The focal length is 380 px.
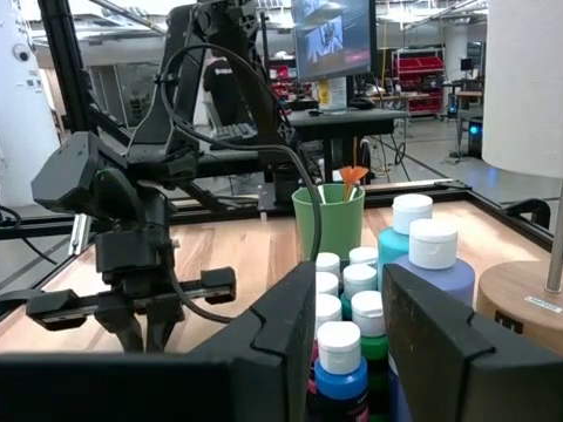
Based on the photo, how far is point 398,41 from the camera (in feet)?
16.056

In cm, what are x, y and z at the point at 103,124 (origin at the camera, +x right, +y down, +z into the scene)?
(-32.7, -16.0, 73.2)

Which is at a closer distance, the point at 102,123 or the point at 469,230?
the point at 469,230

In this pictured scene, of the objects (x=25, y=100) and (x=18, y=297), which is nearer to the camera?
(x=18, y=297)

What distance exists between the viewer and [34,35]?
3750mm

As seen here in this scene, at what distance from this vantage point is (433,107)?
16.517 feet

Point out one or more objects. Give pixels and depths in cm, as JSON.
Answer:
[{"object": "small green cup", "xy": [326, 223], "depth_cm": 42.6}]

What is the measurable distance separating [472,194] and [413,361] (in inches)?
30.49

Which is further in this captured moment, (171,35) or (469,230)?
(469,230)

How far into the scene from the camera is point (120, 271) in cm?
34.5

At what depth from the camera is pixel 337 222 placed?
0.423 meters

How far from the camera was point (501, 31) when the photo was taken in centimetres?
29.4

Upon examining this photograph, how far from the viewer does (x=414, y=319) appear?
7.7cm

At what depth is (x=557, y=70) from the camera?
0.855ft

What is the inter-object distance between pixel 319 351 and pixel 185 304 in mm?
170

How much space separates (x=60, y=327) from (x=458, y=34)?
18.284 feet

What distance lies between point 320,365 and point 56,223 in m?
0.735

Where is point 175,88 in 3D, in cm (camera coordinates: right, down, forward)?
(-12.1, -14.1, 45.0)
